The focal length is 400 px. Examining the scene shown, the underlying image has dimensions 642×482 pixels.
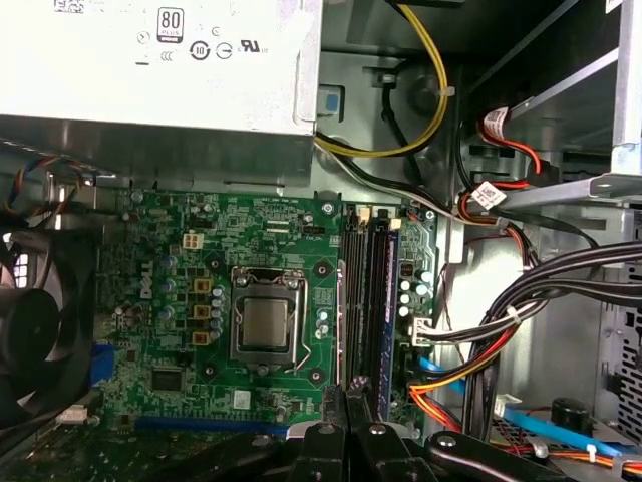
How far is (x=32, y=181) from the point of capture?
19.9 cm

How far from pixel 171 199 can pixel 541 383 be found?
0.31 m

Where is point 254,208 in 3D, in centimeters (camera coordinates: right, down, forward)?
(-4.6, -2.7, 27.8)

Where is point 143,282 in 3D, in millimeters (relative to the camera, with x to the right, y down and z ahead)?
(-122, 25, 276)

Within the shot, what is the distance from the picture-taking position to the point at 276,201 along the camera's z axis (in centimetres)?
27.9

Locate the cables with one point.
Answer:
(502, 331)

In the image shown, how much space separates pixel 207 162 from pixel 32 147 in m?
0.08

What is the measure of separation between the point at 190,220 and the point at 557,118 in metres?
0.23

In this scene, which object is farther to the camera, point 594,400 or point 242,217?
point 594,400

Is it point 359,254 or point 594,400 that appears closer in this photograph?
point 359,254

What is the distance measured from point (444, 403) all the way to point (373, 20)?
0.834 ft

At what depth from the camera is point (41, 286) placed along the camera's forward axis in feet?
0.62

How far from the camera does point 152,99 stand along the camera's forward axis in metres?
0.14

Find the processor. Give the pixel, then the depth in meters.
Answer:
(267, 323), 0.274 meters

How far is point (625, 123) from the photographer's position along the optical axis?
13.6 cm

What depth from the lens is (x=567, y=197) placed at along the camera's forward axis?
0.533 ft

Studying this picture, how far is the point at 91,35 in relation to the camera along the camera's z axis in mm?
133

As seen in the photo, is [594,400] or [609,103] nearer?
[609,103]

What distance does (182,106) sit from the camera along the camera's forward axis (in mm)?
135
